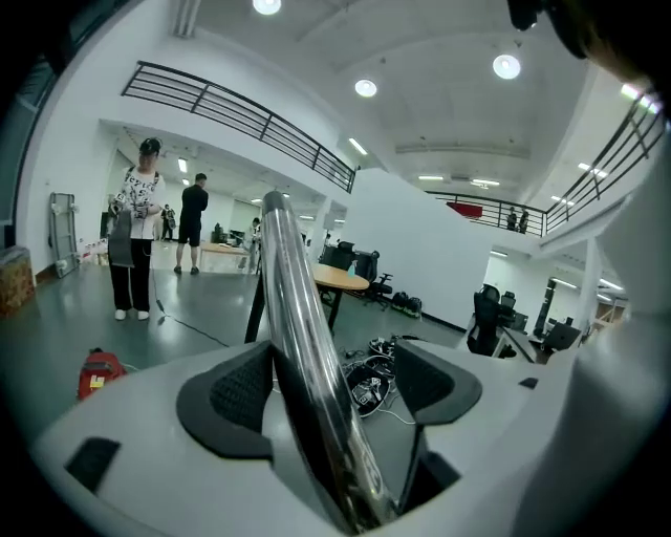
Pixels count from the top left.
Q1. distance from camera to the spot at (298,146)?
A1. It's roughly 3.36 metres from the lens.

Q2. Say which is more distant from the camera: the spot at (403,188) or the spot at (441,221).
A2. My answer is the spot at (403,188).

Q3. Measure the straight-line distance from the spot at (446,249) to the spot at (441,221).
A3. Looks like 0.65 metres.

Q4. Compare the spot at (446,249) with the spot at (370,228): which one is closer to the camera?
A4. The spot at (446,249) sits closer.

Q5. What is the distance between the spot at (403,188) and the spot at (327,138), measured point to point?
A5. Close to 2.72 metres.

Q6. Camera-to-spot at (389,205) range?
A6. The spot at (389,205) sits about 4.00 metres away.

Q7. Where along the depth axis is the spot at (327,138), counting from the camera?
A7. Roughly 4.06 metres from the viewpoint.

